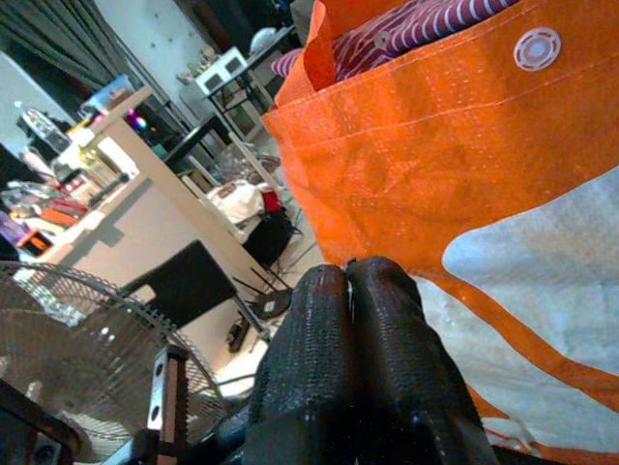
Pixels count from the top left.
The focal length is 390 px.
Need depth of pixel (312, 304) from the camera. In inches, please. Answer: 2.9 inches
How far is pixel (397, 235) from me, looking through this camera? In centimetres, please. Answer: 20.3 centimetres
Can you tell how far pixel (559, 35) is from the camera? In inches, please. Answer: 4.2 inches
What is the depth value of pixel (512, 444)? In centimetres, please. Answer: 29.4 centimetres
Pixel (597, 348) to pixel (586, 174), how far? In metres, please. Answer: 0.095 metres
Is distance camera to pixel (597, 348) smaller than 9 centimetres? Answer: no
